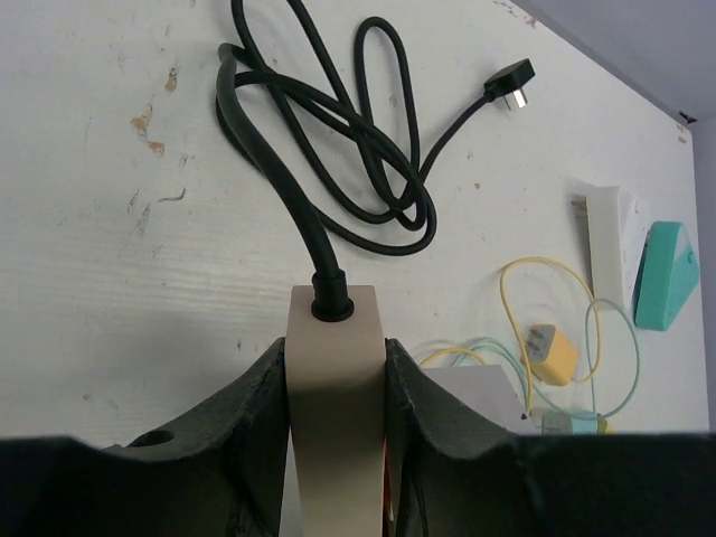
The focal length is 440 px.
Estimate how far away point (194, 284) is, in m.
0.240
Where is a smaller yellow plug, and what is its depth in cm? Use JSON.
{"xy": [553, 357], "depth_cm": 38.7}
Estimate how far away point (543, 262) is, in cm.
43.5
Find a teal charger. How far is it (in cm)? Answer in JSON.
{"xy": [669, 273], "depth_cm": 51.7}
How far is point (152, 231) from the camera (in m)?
0.230
